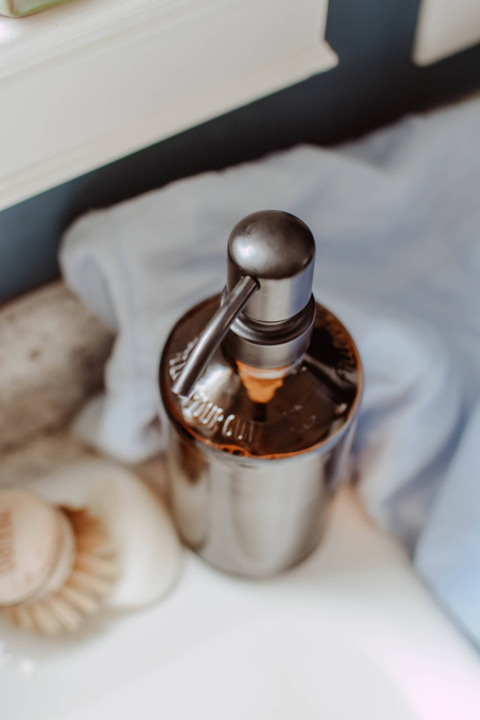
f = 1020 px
| width (the glass bottle) (mm) | 77 |
| closest between the curved pump spout and the glass bottle | curved pump spout |
